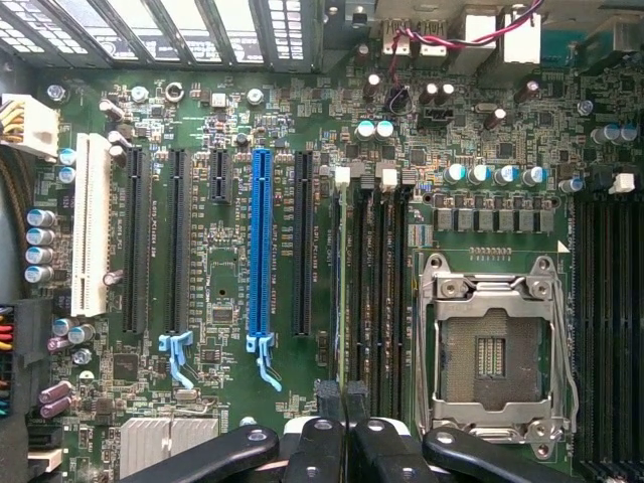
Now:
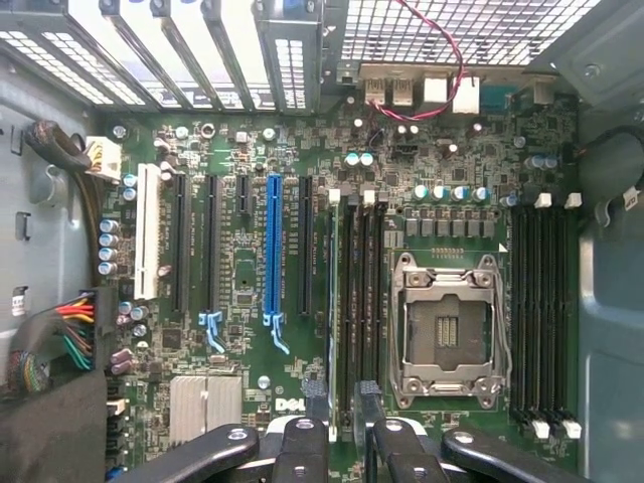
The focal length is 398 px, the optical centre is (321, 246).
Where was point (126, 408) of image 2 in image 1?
[63, 460]
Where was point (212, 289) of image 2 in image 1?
[178, 302]
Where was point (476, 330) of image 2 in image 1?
[529, 356]
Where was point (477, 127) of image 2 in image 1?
[532, 86]
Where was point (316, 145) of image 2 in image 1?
[317, 111]
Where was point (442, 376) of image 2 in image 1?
[485, 418]
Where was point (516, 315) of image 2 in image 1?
[583, 336]
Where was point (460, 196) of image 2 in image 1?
[508, 178]
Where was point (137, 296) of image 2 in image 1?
[75, 311]
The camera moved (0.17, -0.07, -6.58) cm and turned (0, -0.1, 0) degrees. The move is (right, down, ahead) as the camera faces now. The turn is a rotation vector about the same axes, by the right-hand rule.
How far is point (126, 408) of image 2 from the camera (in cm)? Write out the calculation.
Match in image 1: (63, 460)
Lens distortion: small
Without the rotation = (63, 460) rotated by (0, 0.1, 0) degrees = (64, 460)
Shift in x = 64 - 126 = -62 px
Pixels from centre = 64 - 321 = -257 px
Depth = (focal length · move right - pixels from centre · move ahead) / shift = (398 · 0.17 - (-257) · (-6.58)) / (-62) = (67.66 - 1691.06) / (-62) = -1623.4 / (-62) = 26.2 cm
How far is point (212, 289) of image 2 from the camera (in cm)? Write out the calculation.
Match in image 1: (178, 302)
Lens distortion: small
Without the rotation = (178, 302) rotated by (0, 0.1, 0) degrees = (179, 302)
Shift in x = 179 - 212 = -33 px
Pixels from centre = 179 - 321 = -142 px
Depth = (focal length · move right - pixels from centre · move ahead) / shift = (398 · 0.17 - (-142) · (-6.58)) / (-33) = (67.66 - 934.36) / (-33) = -866.7 / (-33) = 26.3 cm
